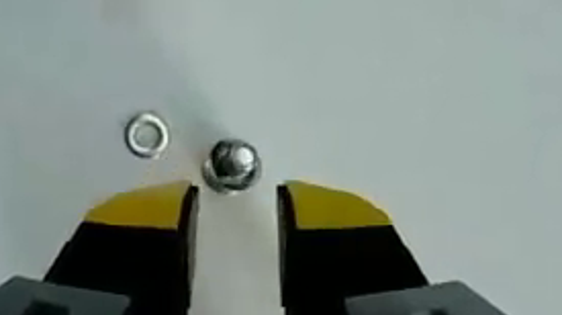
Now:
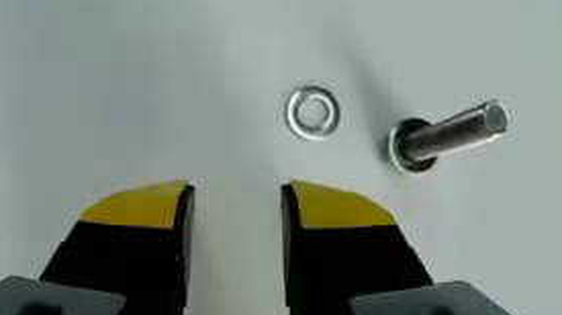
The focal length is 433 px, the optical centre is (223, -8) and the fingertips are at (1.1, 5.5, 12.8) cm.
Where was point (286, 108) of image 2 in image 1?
[126, 132]
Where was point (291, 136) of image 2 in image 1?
[134, 155]
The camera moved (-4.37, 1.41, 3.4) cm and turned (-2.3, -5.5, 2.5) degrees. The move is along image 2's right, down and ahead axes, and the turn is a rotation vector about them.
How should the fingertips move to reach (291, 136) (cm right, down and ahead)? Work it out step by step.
In image 1: (134, 155)
Lens distortion: too large to triangulate
Estimated depth ≈ 14.2 cm
Right of the camera ≈ 2.3 cm
Down from the camera ≈ 5.0 cm
From the fingertips = (right, down, depth) - fingertips = (2.3, 5.0, 14.2) - (1.1, 5.5, 12.8) = (1.2, -0.5, 1.4) cm
Between the fingers? maybe
